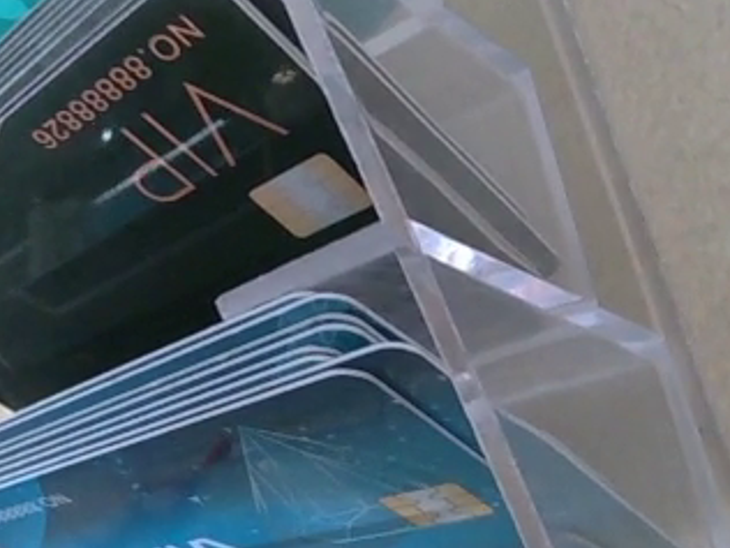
The actual distance between the surface at (477, 493) and the surface at (243, 516) is close to 0.028 meters.
The vector from the surface at (195, 255) to the surface at (278, 341) has a length of 0.015 meters.
The surface at (243, 516) lies at roughly 0.103 meters from the camera.
The estimated depth of the surface at (118, 361) from the camera is 0.107 meters.
In the real scene, the surface at (165, 186) and the surface at (118, 361) are separated by 0.028 meters, point to point.
As far as I can tell, the surface at (278, 341) is 0.085 meters from the camera.
In this image, the depth of the surface at (5, 132) is roughly 0.087 meters.
The surface at (477, 493) sits 0.092 meters from the camera.
